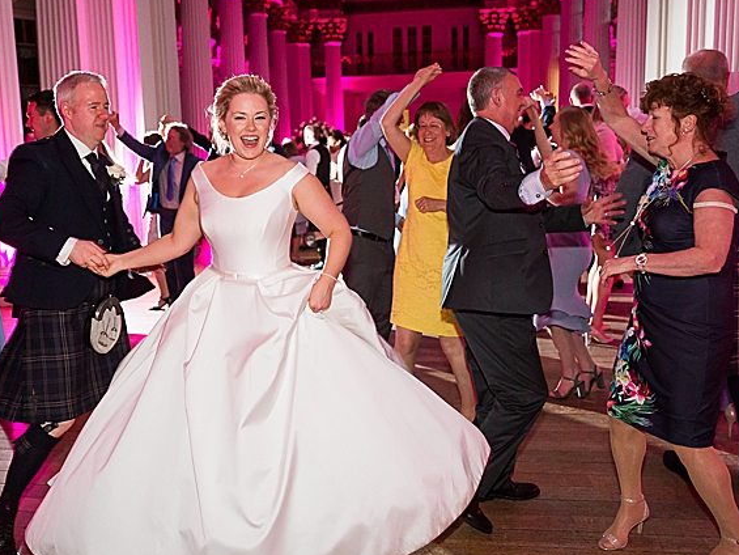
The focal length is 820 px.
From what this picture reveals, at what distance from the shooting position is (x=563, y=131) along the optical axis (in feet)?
12.9

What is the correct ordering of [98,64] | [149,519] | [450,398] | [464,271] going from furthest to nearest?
1. [98,64]
2. [450,398]
3. [464,271]
4. [149,519]

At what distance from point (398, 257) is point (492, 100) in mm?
1450

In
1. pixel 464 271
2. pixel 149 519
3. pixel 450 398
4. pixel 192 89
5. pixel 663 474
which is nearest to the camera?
pixel 149 519

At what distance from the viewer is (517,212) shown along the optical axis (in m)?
2.77

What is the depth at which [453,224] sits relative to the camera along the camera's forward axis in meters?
2.89

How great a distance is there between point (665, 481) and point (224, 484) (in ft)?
6.55

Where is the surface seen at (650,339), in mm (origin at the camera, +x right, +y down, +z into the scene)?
(838, 185, 2499)

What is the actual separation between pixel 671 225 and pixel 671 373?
431 mm

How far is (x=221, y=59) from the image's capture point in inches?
691

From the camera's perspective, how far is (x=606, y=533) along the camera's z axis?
9.16ft

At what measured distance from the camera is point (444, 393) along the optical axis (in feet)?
15.4

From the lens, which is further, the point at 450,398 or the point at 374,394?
the point at 450,398

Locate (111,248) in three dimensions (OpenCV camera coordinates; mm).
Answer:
(-878, -100, 2762)

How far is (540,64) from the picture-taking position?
25.8m

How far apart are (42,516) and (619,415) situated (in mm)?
1766

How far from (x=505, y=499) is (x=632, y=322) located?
0.96 metres

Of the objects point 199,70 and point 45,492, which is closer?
point 45,492

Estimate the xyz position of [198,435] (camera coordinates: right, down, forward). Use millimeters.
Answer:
(-457, 420, 2174)

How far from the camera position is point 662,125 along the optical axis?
2.43 metres

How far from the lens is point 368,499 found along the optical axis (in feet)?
7.30

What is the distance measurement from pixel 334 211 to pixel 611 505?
1564mm
